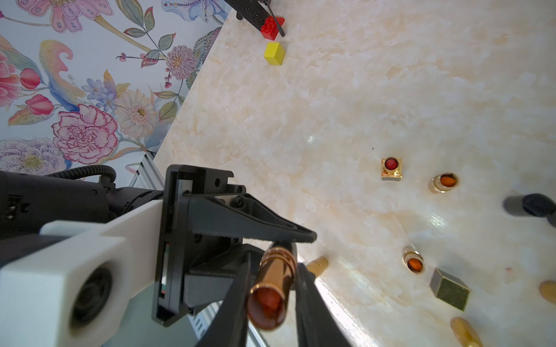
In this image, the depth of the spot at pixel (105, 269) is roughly 7.0 centimetres.
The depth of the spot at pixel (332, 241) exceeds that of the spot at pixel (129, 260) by 21.5 centimetres.
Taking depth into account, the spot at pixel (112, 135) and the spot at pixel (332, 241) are 62.6 centimetres apart.
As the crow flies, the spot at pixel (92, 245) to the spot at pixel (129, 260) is 1.5 centimetres.
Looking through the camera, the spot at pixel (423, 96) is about 27.0 centimetres away.
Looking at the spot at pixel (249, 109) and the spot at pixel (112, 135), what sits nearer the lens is the spot at pixel (249, 109).
